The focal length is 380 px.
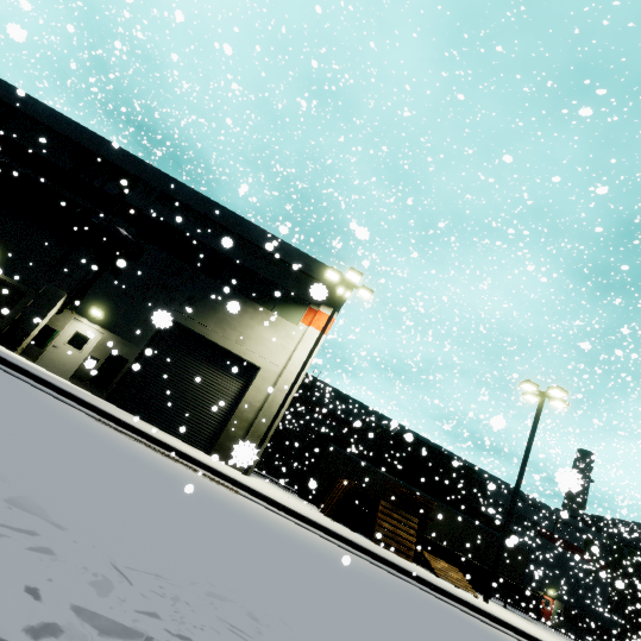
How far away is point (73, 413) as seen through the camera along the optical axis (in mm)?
8984

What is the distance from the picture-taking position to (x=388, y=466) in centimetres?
2869

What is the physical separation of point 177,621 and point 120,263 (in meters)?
7.19

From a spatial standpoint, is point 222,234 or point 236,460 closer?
point 236,460

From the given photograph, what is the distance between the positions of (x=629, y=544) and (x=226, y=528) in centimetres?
6424

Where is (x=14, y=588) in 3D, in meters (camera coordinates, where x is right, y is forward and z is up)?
(-1.37, 1.71, -1.20)

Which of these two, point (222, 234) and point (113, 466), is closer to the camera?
point (113, 466)

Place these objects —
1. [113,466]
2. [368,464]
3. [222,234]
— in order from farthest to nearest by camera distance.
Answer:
1. [368,464]
2. [222,234]
3. [113,466]

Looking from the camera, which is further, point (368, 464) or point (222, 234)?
point (368, 464)

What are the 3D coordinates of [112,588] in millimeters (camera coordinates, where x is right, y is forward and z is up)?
(-1162, 2106, -1502)

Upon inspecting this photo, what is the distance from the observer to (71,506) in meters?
3.06

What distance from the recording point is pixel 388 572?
10082 millimetres

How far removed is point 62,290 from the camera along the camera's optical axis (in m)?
17.6

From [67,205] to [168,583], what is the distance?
773 inches

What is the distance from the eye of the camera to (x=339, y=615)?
3.74m

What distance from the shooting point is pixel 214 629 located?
2.22m

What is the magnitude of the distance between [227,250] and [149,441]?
38.2ft

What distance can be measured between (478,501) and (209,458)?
26791 mm

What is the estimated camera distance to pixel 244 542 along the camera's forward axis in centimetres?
479

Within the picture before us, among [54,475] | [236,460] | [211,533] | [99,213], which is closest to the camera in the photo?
[236,460]

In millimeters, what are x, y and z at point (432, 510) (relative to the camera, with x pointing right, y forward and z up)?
(5138, 16783, -8741)

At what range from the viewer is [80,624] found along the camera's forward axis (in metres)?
1.68

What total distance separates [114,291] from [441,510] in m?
22.9
